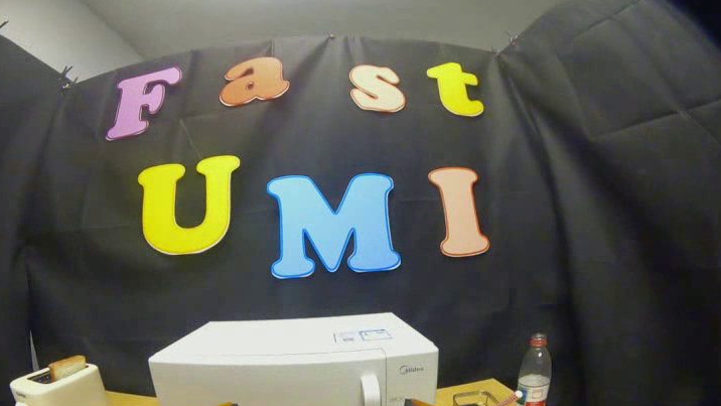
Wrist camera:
Range to the point at (108, 293)?
Answer: 71.3 cm
Let me check the distance from the microwave near (293, 393) to the point at (180, 359).
Answer: 16.2 cm
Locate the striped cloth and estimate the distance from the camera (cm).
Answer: striped cloth not visible
